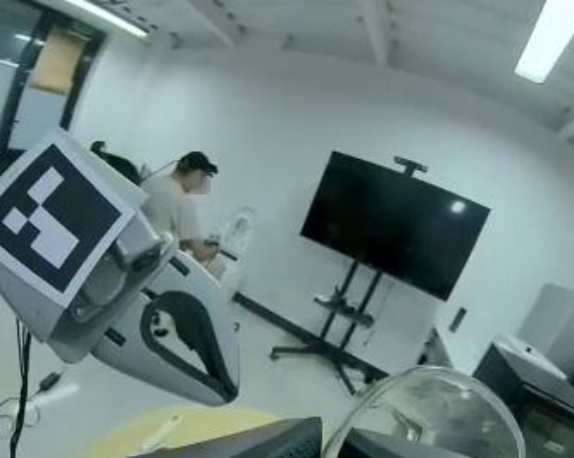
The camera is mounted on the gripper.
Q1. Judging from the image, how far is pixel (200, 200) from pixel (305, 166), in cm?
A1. 198.2 centimetres

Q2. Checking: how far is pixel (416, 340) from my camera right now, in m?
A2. 2.909 metres

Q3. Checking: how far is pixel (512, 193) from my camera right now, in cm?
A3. 263.6 centimetres

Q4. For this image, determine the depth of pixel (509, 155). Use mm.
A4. 2699 millimetres

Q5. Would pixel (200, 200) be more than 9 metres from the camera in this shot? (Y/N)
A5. N

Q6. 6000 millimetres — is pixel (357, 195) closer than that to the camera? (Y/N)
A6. Y

